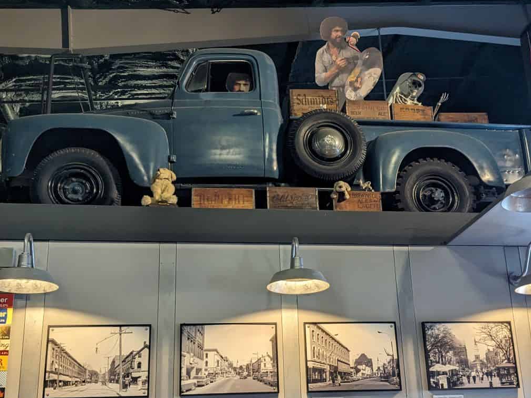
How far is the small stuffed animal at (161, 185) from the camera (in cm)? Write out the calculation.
Opposite edges: (160, 168), (160, 205)
True span: about 30.8 cm
Span in the image = 205 - 168 = 37 px
Focal length: about 610 px
Depth = focal length * true span / span in the image = 610 * 30.8 / 37 = 507.8 cm
